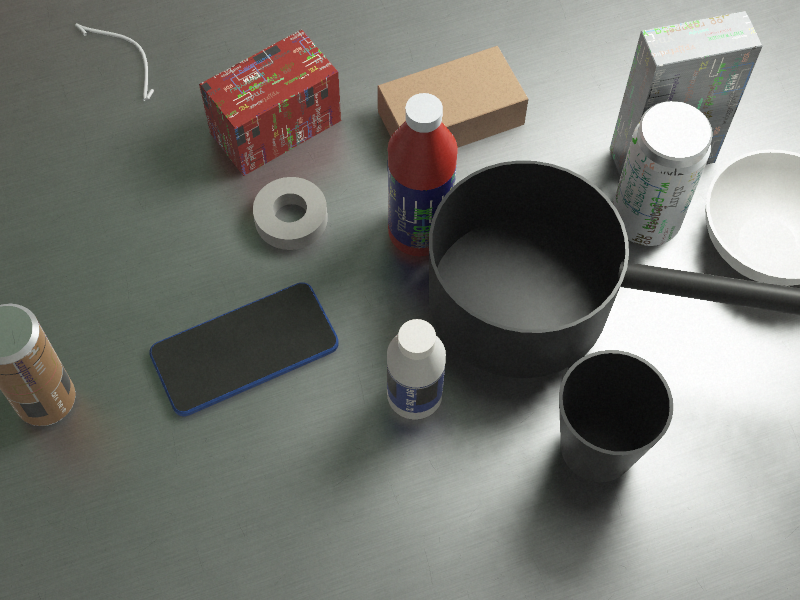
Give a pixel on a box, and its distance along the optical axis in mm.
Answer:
(689, 75), 1060 mm

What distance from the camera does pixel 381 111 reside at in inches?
47.79

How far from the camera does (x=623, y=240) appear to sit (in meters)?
1.055

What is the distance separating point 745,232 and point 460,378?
0.309 m

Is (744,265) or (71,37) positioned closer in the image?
(744,265)

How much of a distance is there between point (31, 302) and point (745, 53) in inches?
26.34

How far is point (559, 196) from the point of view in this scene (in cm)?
111.8

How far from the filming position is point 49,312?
44.19 inches

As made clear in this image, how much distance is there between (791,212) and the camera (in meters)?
1.168

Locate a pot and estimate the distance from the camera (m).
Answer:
(547, 270), 1.141 m

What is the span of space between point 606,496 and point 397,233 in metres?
0.301

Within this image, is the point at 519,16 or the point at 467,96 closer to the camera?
the point at 467,96

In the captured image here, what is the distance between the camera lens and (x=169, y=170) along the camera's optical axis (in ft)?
3.922

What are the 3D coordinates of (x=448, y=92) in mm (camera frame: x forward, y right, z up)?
(1188, 47, 199)

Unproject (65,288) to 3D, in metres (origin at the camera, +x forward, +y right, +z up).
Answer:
(1.134, -0.307, 0.011)

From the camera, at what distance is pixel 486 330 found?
1.025m

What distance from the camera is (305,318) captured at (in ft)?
3.647

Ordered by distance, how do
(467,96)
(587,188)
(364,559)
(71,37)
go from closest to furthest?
(364,559), (587,188), (467,96), (71,37)

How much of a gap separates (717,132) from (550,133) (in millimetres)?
162
